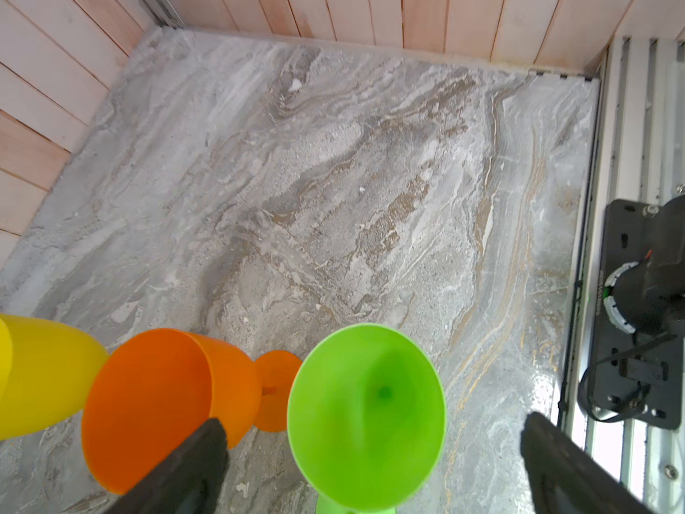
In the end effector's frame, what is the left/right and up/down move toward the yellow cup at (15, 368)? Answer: Shift 23.0 cm left and 6.5 cm down.
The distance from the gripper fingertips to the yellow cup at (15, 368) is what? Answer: The gap is 25.4 cm.
